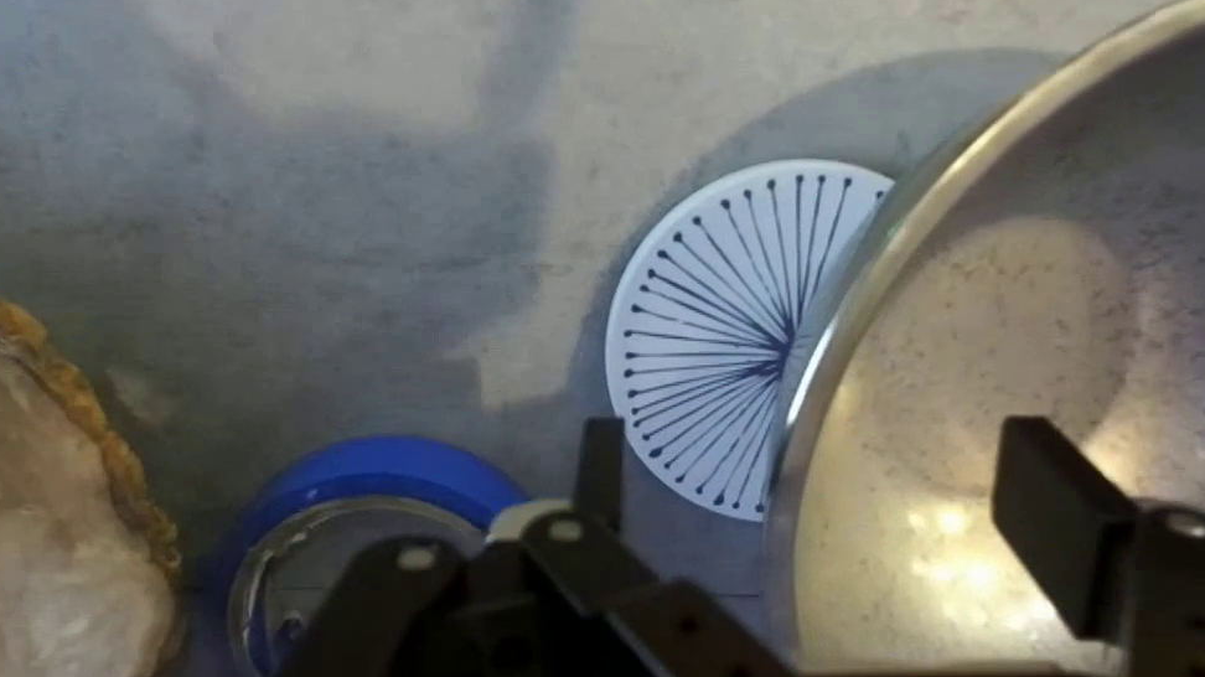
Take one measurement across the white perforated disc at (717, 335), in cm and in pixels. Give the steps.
True size ≈ 9.4 cm
Edges: (659, 480), (788, 160)
Size in pixels = sqrt((788 - 659)^2 + (480 - 160)^2) = 345 px
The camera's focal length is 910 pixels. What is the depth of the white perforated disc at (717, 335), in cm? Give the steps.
Distance from the camera = focal length * true size / size in pixels = 910 * 9.4 / 345 = 24.8 cm
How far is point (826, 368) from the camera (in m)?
0.148
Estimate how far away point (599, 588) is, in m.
0.106
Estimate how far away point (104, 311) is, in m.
0.238
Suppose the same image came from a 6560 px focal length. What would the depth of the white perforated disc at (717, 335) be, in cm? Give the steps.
Distance from the camera = focal length * true size / size in pixels = 6560 * 9.4 / 345 = 178.7 cm
